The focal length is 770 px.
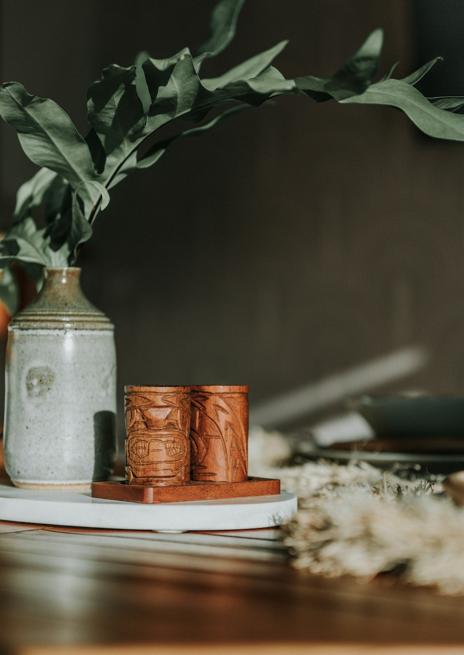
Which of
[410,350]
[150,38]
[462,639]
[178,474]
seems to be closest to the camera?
[462,639]

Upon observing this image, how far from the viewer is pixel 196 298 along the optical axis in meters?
3.21

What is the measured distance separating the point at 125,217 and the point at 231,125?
2.02 feet

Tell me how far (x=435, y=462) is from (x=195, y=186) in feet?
8.13

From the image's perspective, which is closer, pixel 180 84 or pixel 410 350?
pixel 180 84

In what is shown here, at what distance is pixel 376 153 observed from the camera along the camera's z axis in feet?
9.68

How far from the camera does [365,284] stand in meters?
2.94

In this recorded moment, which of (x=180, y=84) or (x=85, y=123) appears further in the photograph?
(x=85, y=123)

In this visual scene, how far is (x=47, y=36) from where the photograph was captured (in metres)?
3.51

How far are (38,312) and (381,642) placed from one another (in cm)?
59

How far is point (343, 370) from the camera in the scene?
2.96m

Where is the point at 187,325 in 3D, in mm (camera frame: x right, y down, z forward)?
(-188, -9, 3240)

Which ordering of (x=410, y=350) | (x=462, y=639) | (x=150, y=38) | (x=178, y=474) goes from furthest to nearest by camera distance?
(x=150, y=38), (x=410, y=350), (x=178, y=474), (x=462, y=639)

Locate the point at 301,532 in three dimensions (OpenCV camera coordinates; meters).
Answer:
(0.05, 0.15, 0.55)

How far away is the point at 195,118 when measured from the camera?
2.71ft

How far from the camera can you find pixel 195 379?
10.5ft

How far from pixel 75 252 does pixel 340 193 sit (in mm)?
2228

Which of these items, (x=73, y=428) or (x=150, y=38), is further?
(x=150, y=38)

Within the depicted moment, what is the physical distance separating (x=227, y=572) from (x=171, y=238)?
2.84 m

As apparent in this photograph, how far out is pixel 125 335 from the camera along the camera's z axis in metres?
3.39

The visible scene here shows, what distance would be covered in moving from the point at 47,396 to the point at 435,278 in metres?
2.22

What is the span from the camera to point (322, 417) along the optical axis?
2984 mm

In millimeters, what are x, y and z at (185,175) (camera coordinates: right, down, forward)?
(-197, -647, 3295)
